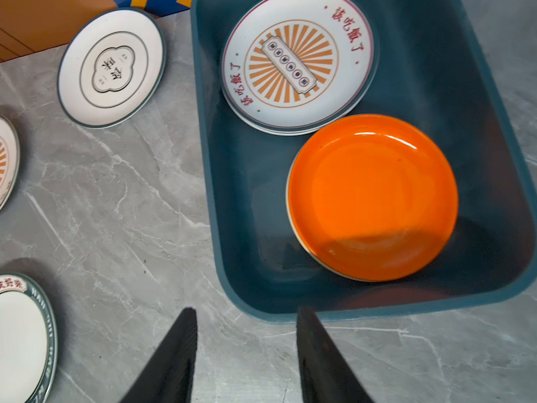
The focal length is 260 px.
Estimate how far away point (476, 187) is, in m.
0.235
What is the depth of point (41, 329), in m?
0.336
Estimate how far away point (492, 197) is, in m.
0.219
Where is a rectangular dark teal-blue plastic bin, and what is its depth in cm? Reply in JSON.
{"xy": [433, 85], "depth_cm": 27.0}
